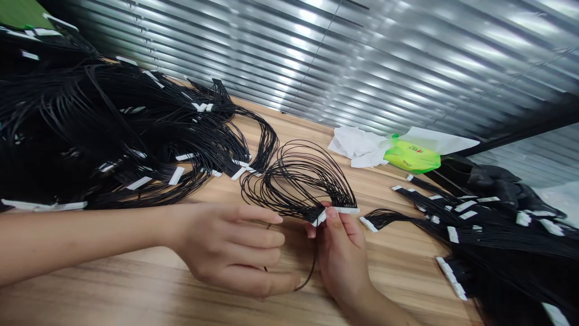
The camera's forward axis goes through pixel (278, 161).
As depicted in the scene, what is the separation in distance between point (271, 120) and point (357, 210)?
32.1 centimetres

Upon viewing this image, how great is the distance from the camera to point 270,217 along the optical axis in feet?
0.369

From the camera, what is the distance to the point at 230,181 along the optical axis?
0.761 feet

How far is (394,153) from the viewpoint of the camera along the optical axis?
35.7cm

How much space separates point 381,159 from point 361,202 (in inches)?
6.09

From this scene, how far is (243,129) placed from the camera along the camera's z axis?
322 mm

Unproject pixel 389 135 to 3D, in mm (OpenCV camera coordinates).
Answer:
(299, -95, 384)

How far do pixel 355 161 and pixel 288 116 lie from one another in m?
0.240

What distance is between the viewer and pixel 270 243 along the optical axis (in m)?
0.109

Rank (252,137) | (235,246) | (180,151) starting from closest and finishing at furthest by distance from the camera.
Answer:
(235,246) → (180,151) → (252,137)

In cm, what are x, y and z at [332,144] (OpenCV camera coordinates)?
(14.4, -6.2, 37.5)

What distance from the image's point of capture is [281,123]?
1.233 feet

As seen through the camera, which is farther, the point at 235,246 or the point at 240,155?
the point at 240,155

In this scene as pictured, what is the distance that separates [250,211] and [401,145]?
44.2 centimetres

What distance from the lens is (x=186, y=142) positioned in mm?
224

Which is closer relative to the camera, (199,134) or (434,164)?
(199,134)

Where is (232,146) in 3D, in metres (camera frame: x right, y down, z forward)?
(-0.082, -0.036, 0.257)

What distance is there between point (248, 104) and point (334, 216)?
40.9cm

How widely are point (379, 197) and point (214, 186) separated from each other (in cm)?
32.7

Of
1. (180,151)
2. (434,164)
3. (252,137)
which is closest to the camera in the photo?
(180,151)

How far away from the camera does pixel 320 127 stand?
40.9 centimetres

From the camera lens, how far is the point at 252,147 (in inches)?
11.50
